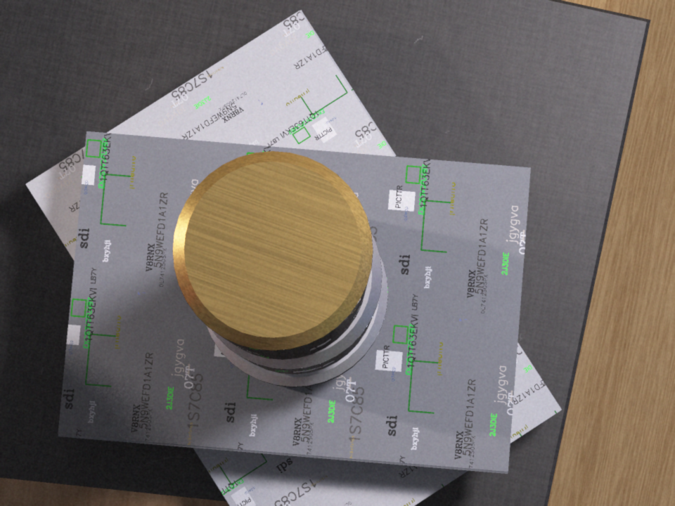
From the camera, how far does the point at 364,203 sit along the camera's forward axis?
0.89m

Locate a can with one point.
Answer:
[274,254]

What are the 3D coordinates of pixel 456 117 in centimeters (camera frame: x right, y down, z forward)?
(6.0, -6.9, 94.9)

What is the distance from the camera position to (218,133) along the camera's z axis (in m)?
0.92

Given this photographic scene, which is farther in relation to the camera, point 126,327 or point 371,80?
point 371,80

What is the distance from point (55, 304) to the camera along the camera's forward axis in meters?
0.94

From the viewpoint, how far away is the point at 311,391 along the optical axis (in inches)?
34.60

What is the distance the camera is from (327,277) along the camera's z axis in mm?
615

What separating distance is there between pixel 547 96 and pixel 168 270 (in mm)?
215

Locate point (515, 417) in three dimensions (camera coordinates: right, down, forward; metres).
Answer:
(0.085, 0.079, 0.905)

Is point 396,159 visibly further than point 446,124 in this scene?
No

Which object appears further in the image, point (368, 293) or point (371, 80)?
point (371, 80)

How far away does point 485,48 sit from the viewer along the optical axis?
37.47 inches

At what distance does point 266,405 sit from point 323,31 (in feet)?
0.65

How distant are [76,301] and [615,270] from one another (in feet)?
2.73

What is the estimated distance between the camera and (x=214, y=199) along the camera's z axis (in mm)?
618

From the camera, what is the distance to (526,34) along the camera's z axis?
3.124 feet

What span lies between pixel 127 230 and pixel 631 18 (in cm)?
27.9
